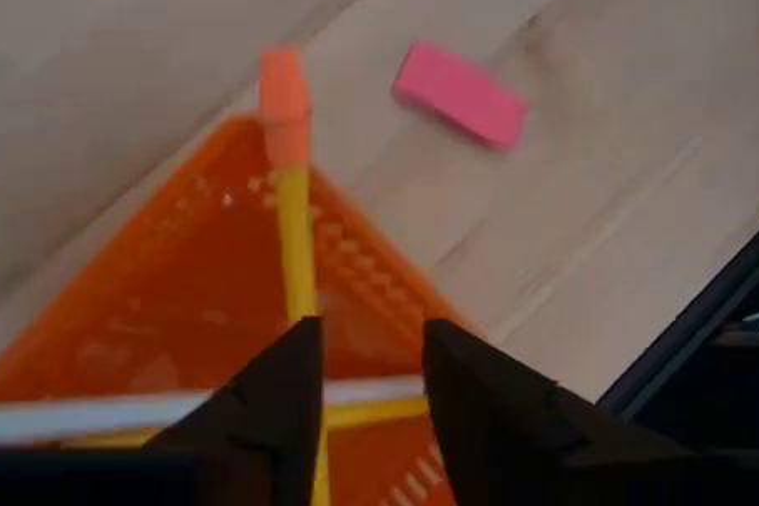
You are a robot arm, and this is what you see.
Q1. Between the eraser seen at column 445, row 82 and the orange bin seen at column 166, row 314, what's the distance? Reply in plain English.
A1. Estimated: 13.7 centimetres.

Q2. How wide do my fingers need to spread to hold the eraser seen at column 445, row 82? Reply in plain English.
A2. It's about 2.4 centimetres across.

Q3. From this vantage point, how far off is the orange bin? Reply in plain English.
A3. About 18.7 centimetres from the camera.

